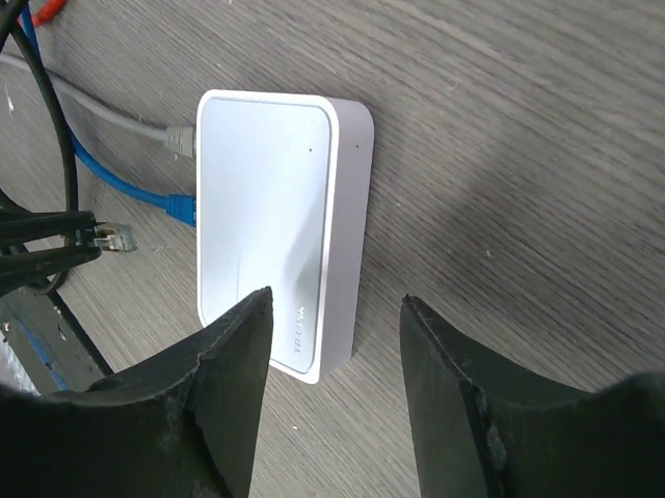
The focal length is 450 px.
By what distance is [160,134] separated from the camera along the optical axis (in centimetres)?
21.2

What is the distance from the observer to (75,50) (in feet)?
0.864

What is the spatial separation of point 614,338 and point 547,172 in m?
0.051

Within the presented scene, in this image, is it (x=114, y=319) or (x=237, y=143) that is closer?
(x=237, y=143)

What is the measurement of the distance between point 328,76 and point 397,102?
31 mm

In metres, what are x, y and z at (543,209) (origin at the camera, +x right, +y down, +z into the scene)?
(0.062, -0.012, 0.130)

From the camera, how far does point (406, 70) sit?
14.7 cm

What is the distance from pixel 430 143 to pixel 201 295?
0.384 feet

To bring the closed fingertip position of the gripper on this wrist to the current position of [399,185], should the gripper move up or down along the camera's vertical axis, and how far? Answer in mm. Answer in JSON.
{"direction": "up", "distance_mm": 40}

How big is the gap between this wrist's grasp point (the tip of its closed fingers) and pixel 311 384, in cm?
6.7

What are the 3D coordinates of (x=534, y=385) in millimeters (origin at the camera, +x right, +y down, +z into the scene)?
(32, 22, 71)

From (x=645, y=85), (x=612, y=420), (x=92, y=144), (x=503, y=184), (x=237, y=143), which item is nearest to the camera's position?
(x=612, y=420)

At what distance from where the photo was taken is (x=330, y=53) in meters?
0.162

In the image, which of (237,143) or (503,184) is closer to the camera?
(503,184)

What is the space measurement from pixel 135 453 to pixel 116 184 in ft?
0.714

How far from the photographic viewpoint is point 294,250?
0.525 ft

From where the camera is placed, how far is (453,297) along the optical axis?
15.1 centimetres

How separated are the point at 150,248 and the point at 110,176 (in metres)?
0.044

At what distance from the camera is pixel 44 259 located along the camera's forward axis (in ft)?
0.650

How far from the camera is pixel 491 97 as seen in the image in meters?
0.132

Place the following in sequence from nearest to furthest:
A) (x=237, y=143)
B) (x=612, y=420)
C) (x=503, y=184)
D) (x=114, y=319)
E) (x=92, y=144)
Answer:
1. (x=612, y=420)
2. (x=503, y=184)
3. (x=237, y=143)
4. (x=92, y=144)
5. (x=114, y=319)

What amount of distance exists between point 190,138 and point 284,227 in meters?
0.068

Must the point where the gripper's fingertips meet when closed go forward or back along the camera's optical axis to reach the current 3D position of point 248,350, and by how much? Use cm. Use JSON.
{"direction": "back", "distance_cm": 3.7}

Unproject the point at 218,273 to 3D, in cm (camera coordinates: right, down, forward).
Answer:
(-4.7, 1.0, 18.8)

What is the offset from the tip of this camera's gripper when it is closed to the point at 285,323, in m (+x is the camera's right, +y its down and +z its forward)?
(-0.017, 0.011, 0.020)

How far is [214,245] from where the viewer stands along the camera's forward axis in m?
0.186

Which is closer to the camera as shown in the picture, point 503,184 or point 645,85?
point 645,85
